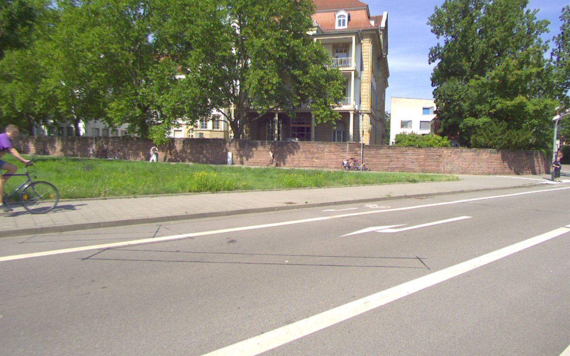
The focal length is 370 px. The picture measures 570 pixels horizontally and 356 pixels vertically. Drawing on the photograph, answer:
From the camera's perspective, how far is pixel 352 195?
13636 mm

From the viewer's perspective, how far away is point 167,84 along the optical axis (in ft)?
103

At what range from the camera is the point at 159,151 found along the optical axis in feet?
123

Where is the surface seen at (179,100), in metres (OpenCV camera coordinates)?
(-8.56, -6.11, 30.49)

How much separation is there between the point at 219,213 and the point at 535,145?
43404 millimetres

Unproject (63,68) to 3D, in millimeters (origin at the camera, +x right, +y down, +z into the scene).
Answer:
(-19363, -9276, 32889)

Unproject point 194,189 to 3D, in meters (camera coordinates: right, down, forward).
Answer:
(-2.97, 0.36, 12.41)

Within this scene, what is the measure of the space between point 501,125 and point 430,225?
30.0 meters

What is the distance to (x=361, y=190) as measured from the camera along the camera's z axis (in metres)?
15.2

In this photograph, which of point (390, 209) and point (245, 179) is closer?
point (390, 209)

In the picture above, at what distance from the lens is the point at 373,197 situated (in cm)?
1341

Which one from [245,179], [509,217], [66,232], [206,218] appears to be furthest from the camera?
[245,179]

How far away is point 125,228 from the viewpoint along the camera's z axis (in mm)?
7803

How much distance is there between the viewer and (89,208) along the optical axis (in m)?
9.19

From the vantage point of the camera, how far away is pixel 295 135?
46014mm

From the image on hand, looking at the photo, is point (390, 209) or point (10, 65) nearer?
point (390, 209)

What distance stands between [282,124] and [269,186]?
30.6 meters

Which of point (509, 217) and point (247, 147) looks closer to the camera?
point (509, 217)

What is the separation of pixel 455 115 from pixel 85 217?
56202mm

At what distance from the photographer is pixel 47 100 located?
40.6 m

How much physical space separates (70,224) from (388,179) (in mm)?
14732

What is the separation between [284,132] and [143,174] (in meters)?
30.2

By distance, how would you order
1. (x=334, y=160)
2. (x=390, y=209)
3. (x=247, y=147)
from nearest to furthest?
(x=390, y=209) → (x=334, y=160) → (x=247, y=147)
